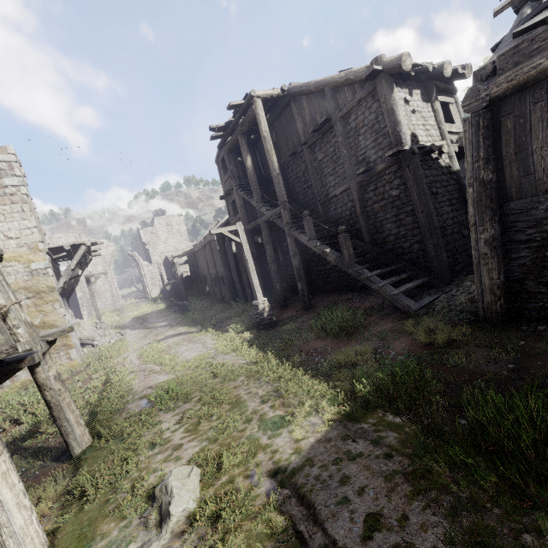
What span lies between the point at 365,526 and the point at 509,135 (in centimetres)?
709

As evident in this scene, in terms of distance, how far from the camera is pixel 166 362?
10.4 meters

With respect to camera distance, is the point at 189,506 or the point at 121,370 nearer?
the point at 189,506

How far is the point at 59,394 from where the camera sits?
5.83 m

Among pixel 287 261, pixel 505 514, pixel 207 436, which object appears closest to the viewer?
pixel 505 514

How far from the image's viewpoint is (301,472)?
3562 mm

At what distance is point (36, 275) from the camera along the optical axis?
1330 cm

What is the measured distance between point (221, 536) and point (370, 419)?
98.4 inches

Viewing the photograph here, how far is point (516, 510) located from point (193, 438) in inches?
179

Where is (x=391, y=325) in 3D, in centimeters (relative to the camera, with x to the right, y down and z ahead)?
(351, 154, 817)

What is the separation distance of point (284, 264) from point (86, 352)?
43.3ft

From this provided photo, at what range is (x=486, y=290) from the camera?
20.1 feet

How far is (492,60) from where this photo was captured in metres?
5.91

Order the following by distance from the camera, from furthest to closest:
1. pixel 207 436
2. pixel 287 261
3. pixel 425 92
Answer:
pixel 287 261
pixel 425 92
pixel 207 436

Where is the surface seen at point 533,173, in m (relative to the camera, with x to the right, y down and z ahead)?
(5.01, -1.95, 5.30)

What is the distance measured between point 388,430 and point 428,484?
1.01 m

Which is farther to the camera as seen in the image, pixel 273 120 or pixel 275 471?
pixel 273 120

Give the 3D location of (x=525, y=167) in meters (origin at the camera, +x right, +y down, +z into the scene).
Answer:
(4.94, -2.10, 5.39)

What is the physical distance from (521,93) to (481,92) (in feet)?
2.23

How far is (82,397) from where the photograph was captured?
30.0 feet

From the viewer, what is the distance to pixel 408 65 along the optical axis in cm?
908

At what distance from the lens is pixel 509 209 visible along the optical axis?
225 inches

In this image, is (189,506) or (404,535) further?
(189,506)
